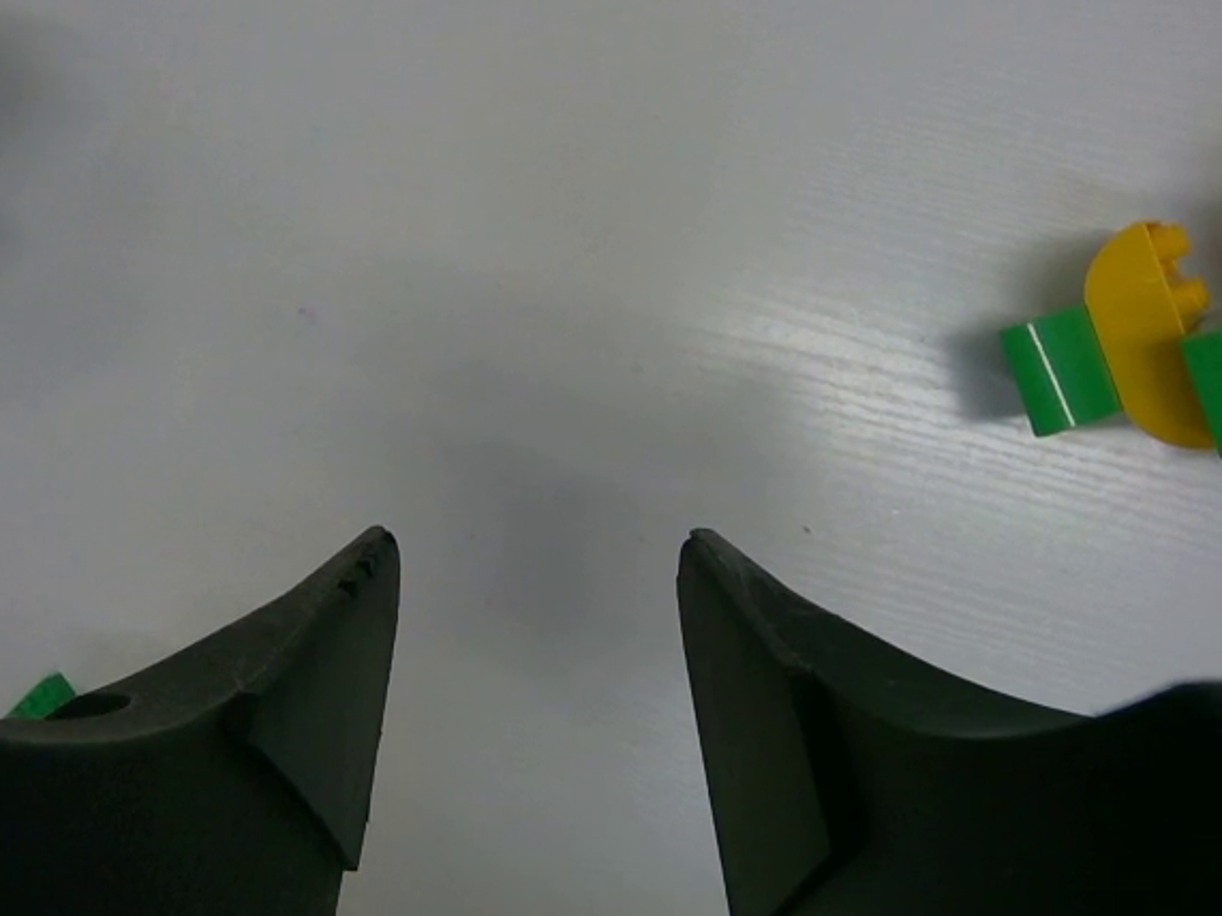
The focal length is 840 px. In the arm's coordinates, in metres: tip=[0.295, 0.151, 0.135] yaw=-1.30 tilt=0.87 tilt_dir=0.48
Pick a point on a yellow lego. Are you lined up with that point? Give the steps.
Yellow lego: at (1143, 304)
Where the gripper would land, going straight down: (645, 484)
Offset right in the picture ≈ 0.138 m
Offset up in the picture ≈ 0.052 m
Picture right, in the arm's axes = (cos(yaw), sin(yaw)) = (cos(-1.30), sin(-1.30)) = (0.267, -0.964)
Picture up, in the arm's axes = (-sin(yaw), cos(yaw)) = (0.964, 0.267)
Move = offset right · picture right + offset up · picture up = 0.138 · (0.267, -0.964) + 0.052 · (0.964, 0.267) = (0.087, -0.119) m
Goal = tip + move = (0.295, 0.151) + (0.087, -0.119) = (0.382, 0.032) m
Length of the move = √(0.087² + (-0.119)²) = 0.147 m
Lined up (within 0.02 m)? 0.147 ≥ 0.02, so no
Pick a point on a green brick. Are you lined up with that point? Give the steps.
Green brick: at (1054, 352)
Where the gripper would land, going straight down: (645, 484)
Offset right in the picture ≈ 0.117 m
Offset up in the picture ≈ 0.040 m
Picture right, in the arm's axes = (cos(yaw), sin(yaw)) = (cos(-1.30), sin(-1.30)) = (0.267, -0.964)
Picture up, in the arm's axes = (-sin(yaw), cos(yaw)) = (0.964, 0.267)
Move = offset right · picture right + offset up · picture up = 0.117 · (0.267, -0.964) + 0.040 · (0.964, 0.267) = (0.070, -0.102) m
Goal = tip + move = (0.295, 0.151) + (0.070, -0.102) = (0.365, 0.049) m
Length of the move = √(0.070² + (-0.102)²) = 0.124 m
Lined up (within 0.02 m)? 0.124 ≥ 0.02, so no
